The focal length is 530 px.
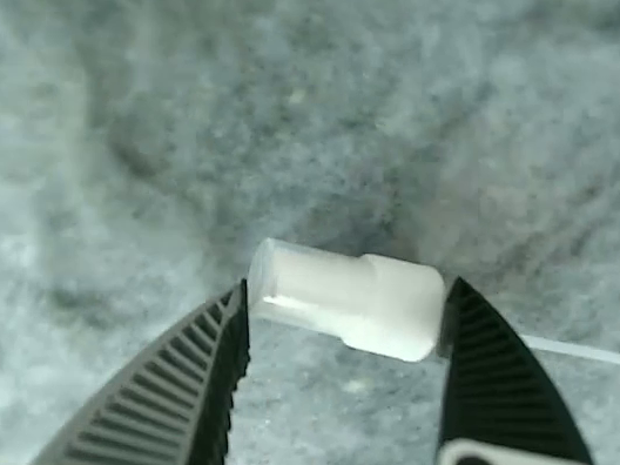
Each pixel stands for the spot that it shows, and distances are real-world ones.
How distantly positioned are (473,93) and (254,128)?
0.048m

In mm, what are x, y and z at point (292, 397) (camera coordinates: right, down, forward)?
(-5, 47, 149)

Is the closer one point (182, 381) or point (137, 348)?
point (182, 381)

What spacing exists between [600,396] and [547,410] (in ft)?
0.259

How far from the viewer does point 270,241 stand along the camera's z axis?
0.124 m

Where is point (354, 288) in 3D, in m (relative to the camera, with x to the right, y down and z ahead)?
(0.010, 0.013, 0.121)

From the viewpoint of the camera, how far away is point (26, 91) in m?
0.111

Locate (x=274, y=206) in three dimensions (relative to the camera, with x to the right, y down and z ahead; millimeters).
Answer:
(-8, -6, 125)

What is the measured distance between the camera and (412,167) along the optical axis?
12.1 cm

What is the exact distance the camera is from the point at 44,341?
0.139 metres

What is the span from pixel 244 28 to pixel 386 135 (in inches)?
1.47

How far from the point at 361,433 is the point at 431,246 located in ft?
0.210

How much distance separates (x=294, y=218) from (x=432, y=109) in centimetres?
4.0

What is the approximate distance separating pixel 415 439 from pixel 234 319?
77mm

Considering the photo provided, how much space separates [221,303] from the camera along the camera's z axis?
120 mm

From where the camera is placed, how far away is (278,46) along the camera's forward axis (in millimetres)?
109

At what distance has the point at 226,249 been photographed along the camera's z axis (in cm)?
12.9

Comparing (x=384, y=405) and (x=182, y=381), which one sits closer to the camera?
(x=182, y=381)

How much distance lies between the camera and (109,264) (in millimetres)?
130

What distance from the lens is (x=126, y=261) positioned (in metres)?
0.130
